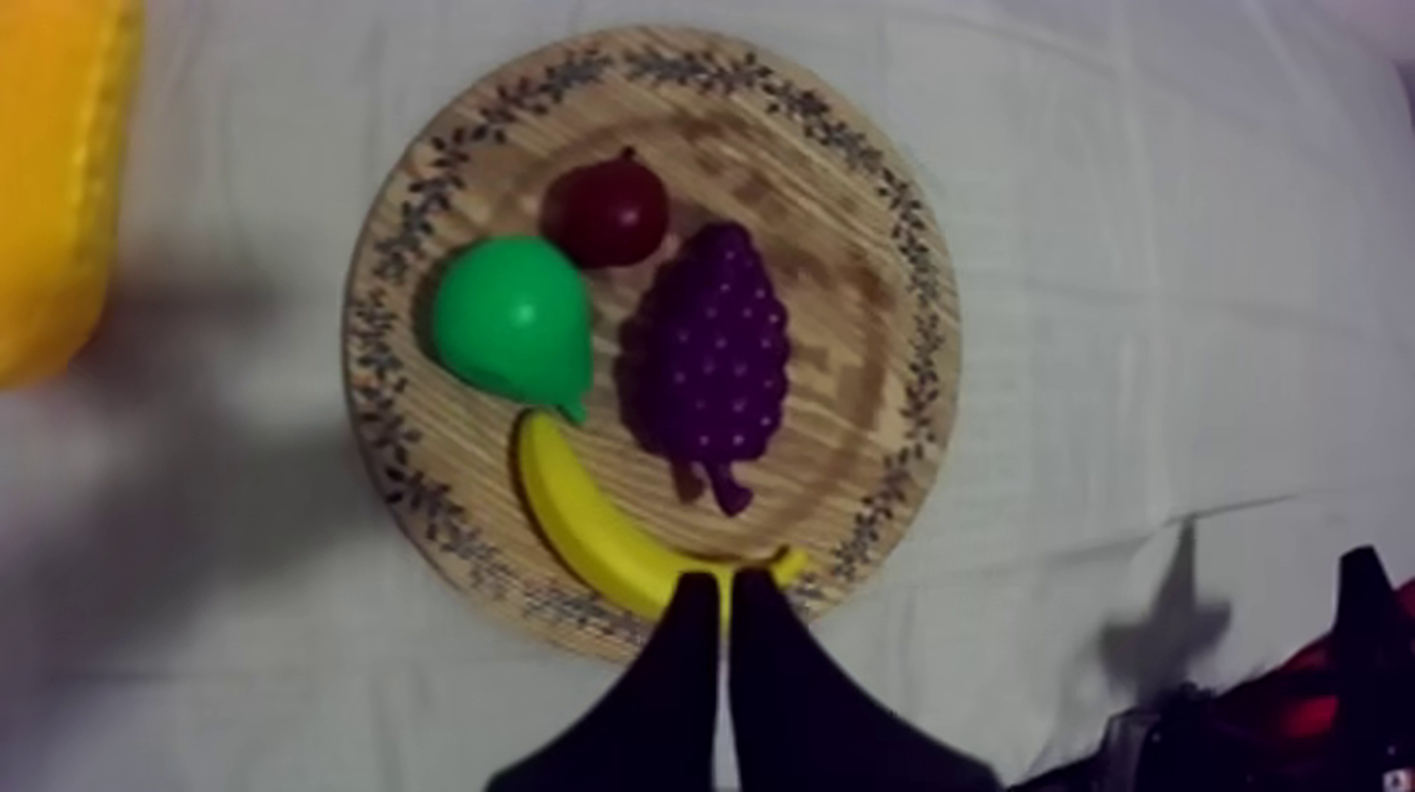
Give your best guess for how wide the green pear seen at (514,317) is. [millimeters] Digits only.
68
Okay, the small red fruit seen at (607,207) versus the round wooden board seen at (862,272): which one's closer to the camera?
small red fruit
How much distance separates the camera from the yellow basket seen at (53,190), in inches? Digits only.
8.2
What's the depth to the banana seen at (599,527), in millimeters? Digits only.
354
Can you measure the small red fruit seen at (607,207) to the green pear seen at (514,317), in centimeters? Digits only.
6.9
